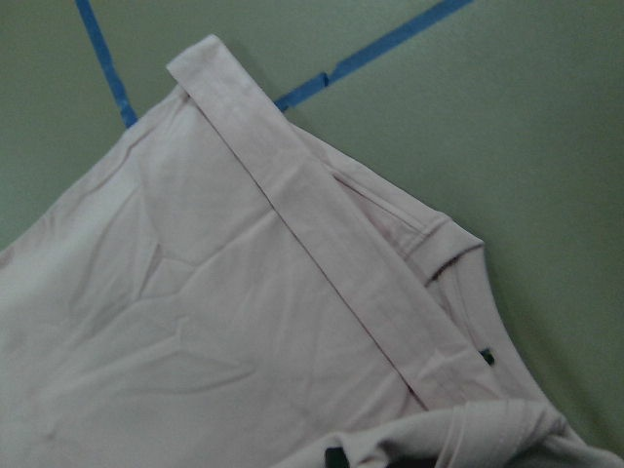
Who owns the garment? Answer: Can't tell from the photo
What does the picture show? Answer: A pale pink garment lies partly folded on a greenish-grey surface marked with strips of blue tape.
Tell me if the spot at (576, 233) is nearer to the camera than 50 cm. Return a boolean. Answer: True
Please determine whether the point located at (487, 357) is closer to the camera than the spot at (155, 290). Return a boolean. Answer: True
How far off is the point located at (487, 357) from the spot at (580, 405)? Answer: roughly 4.8 cm
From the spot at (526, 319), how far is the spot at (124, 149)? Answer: Best guess: 26.8 cm.
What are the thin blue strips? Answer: Strips of tape
